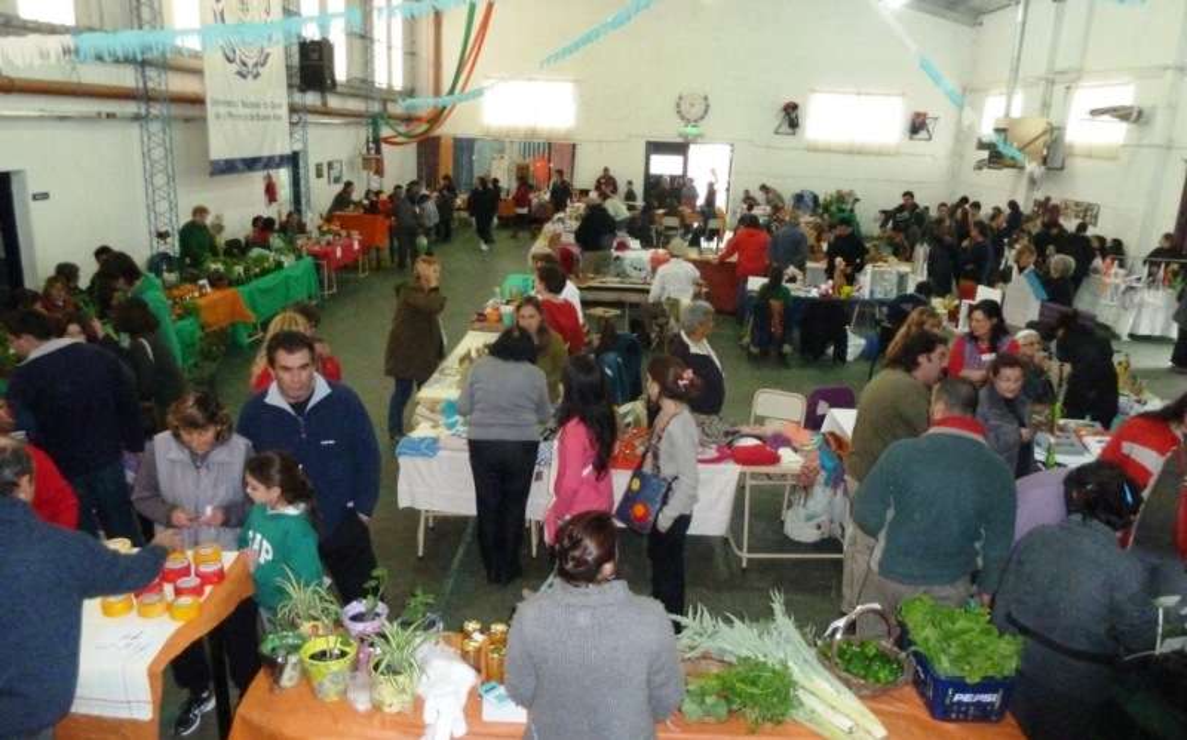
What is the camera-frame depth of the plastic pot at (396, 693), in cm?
232.2
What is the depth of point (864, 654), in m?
2.500
